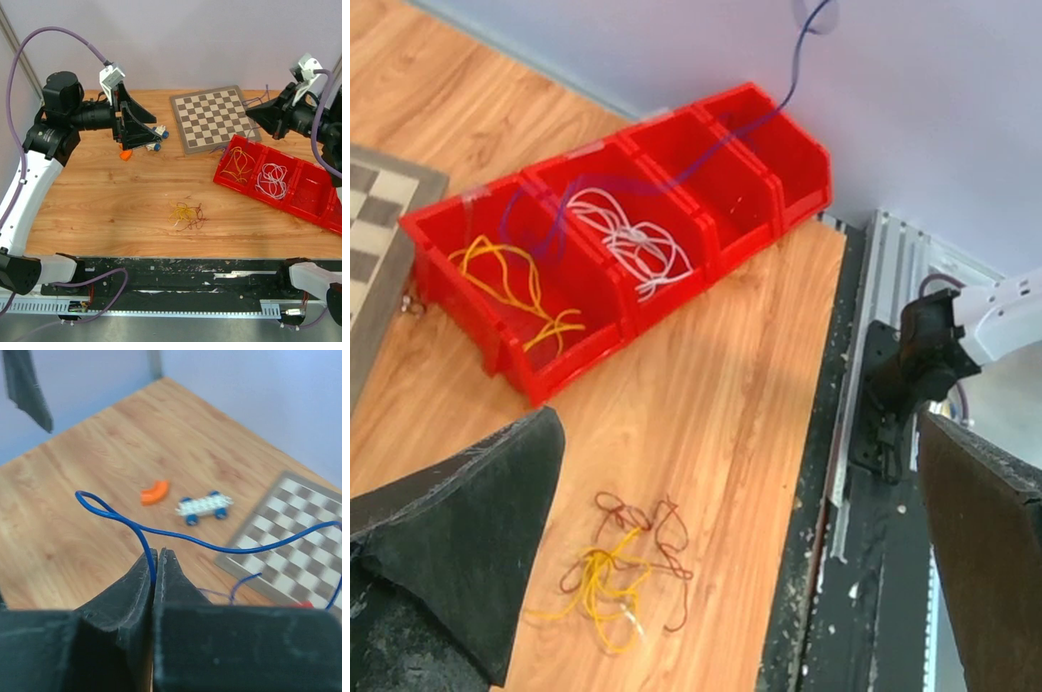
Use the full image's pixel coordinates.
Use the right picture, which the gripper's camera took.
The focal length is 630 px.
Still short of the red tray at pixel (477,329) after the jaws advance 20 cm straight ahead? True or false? True
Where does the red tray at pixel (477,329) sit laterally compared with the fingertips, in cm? Left by 22.0 cm
